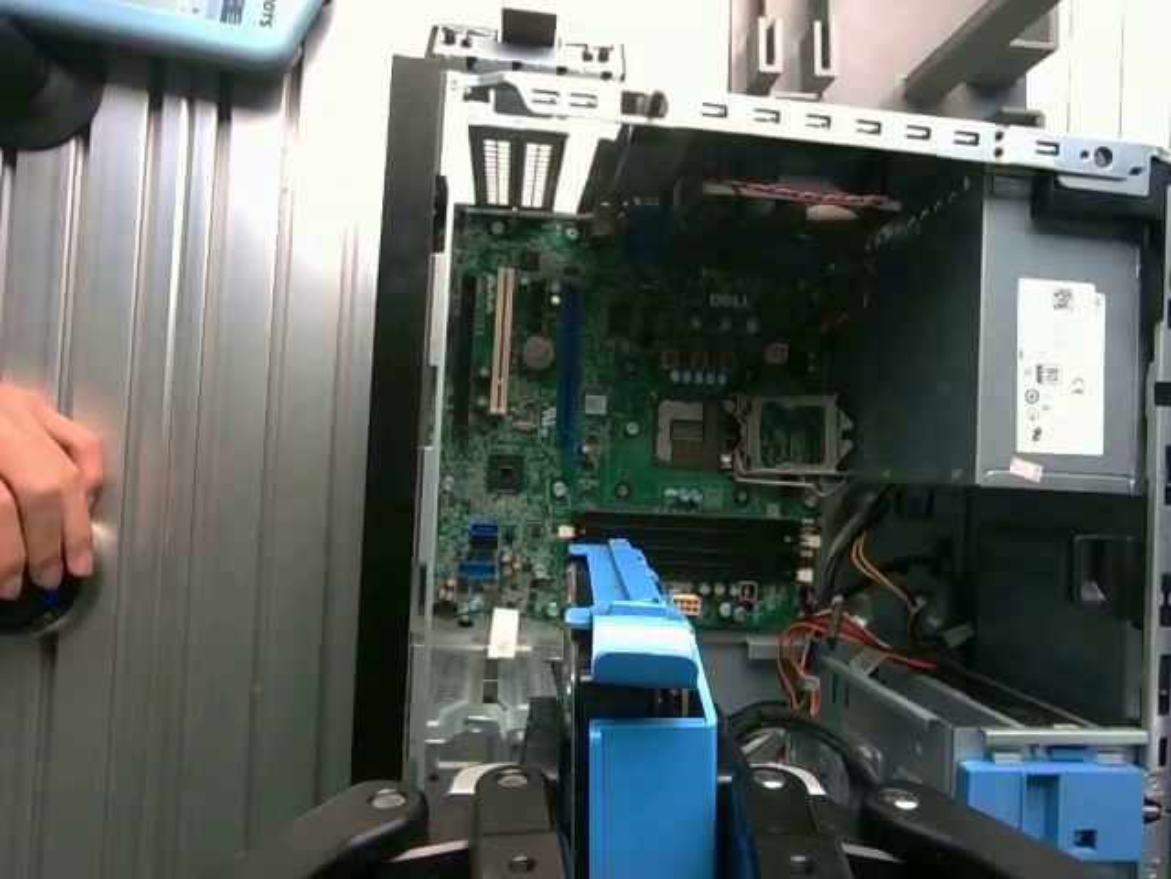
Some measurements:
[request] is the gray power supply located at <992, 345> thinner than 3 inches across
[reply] No.
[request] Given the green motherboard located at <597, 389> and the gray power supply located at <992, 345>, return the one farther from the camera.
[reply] The green motherboard is further.
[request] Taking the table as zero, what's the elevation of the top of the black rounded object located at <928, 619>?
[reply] It reaches 2.6 inches.
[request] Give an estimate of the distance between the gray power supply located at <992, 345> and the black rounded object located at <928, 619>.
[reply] Around 8.5 inches, point to point.
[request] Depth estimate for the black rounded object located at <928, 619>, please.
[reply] 18.2 inches.
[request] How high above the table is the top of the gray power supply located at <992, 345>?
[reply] It reaches 6.3 inches.
